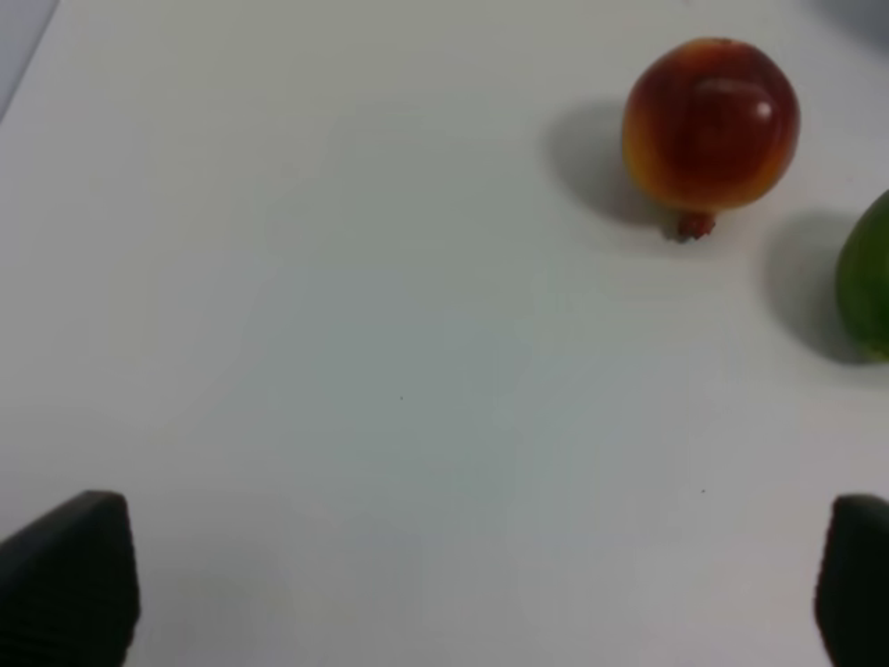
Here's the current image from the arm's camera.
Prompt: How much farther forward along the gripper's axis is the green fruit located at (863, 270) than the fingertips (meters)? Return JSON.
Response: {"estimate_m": 0.240}

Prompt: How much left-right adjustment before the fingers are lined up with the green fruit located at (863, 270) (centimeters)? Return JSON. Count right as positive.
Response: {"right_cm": 17.3}

